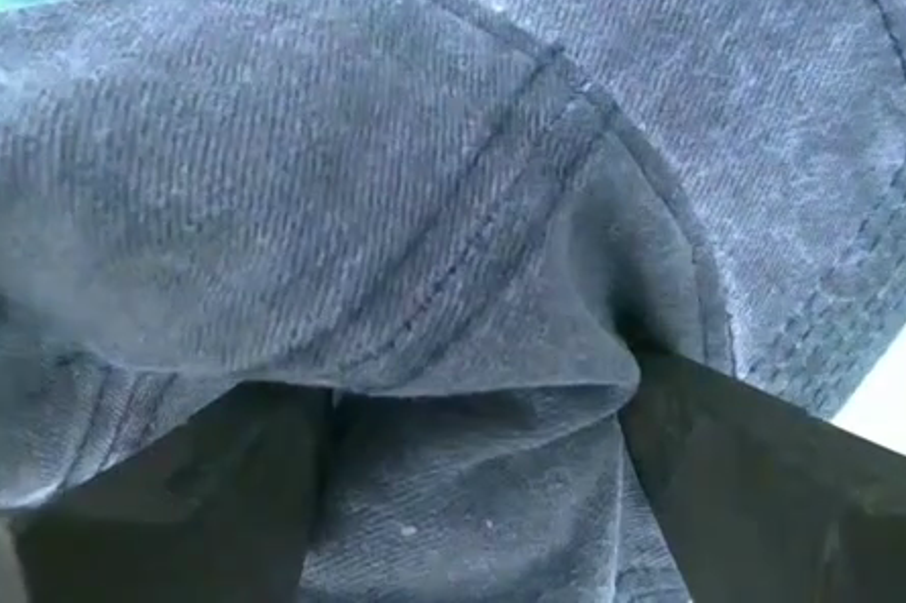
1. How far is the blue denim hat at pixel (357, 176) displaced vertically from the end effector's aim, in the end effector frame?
36mm up
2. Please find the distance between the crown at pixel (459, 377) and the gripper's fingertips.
25mm
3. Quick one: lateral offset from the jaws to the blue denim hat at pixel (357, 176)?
16mm left
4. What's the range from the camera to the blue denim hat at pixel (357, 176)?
78mm
